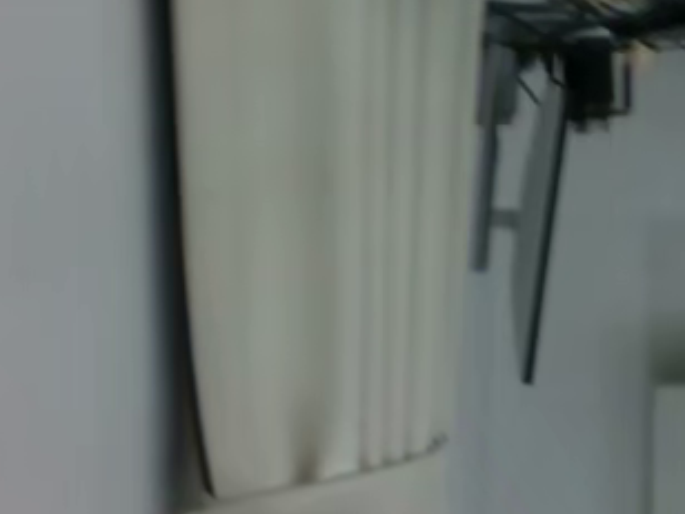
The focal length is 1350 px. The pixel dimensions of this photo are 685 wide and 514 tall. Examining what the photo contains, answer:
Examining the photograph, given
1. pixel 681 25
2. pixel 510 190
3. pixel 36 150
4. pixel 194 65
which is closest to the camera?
pixel 36 150

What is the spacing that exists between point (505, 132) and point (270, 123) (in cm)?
135.1

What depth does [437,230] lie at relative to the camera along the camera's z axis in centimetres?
83.4

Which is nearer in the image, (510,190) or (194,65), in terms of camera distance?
(194,65)

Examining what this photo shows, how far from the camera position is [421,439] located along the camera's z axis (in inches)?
33.74

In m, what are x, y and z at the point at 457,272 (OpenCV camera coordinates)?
(0.073, 0.010, 0.865)

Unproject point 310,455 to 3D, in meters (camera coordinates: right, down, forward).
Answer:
(-0.019, 0.116, 0.798)

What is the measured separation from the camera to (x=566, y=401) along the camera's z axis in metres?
2.97

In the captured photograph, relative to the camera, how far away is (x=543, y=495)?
3.04 metres

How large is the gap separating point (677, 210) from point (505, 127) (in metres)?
0.90

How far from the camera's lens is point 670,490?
292.0 cm

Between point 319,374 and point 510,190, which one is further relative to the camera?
point 510,190

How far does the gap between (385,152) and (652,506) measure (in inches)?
92.51

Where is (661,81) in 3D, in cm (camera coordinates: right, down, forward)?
(66.3, -36.7, 277.0)

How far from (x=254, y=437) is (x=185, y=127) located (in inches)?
7.29

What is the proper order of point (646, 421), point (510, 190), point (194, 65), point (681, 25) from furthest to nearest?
point (646, 421)
point (510, 190)
point (681, 25)
point (194, 65)

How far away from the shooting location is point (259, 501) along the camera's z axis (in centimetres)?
80.5

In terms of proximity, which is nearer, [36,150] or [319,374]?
[36,150]

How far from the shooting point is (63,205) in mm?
634

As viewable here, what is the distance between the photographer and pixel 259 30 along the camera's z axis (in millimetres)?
719

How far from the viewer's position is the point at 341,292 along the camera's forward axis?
0.76 metres

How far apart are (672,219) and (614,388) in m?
0.40

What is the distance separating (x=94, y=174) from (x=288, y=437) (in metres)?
0.21
